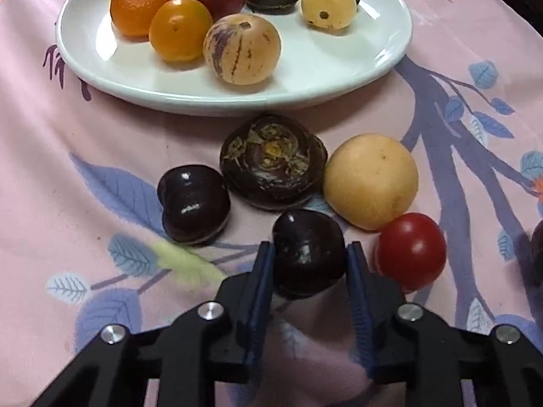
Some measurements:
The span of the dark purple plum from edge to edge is 2.6 cm.
